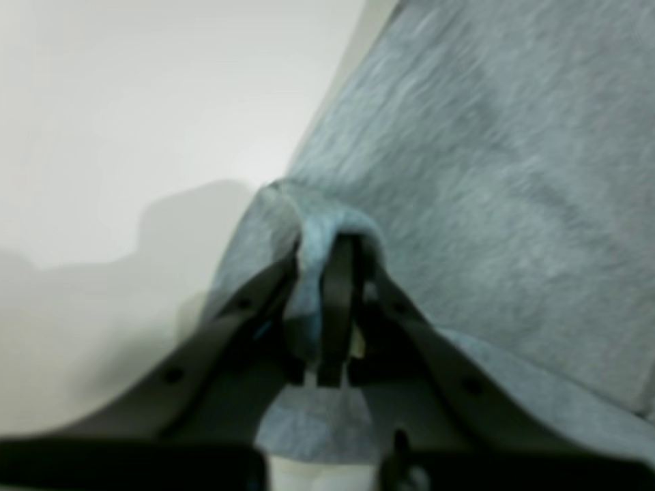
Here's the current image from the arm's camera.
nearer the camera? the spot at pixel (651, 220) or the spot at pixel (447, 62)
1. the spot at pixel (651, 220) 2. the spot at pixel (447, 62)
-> 2
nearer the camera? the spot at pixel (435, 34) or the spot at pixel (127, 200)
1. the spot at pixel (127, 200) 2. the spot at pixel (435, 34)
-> 1
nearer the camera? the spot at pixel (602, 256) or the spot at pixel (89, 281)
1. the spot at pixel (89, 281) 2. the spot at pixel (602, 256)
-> 1
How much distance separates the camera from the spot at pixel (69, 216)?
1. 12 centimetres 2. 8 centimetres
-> 1
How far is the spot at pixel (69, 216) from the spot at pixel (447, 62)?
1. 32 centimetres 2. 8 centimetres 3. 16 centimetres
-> 3
